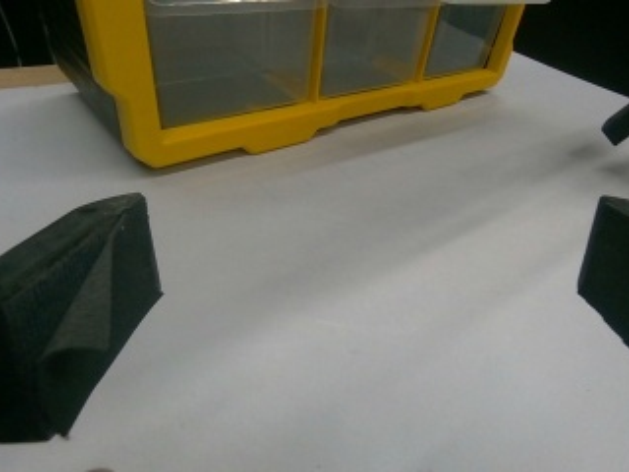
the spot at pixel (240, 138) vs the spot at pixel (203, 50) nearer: the spot at pixel (203, 50)
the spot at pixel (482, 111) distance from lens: 16.8 inches
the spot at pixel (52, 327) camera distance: 2.4 inches
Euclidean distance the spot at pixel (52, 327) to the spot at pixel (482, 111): 17.5 inches
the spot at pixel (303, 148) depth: 12.7 inches
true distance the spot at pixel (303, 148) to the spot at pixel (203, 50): 3.9 inches
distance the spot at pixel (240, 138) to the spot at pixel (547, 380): 9.0 inches
